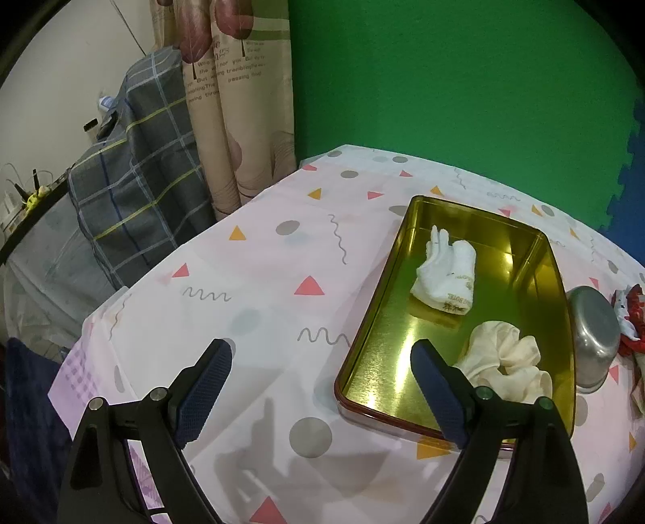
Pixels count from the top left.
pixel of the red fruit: red fruit not visible
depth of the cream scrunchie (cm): 14
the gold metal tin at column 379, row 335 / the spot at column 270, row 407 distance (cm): 11
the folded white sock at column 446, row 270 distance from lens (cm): 20
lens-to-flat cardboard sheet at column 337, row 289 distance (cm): not visible
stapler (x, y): not in view
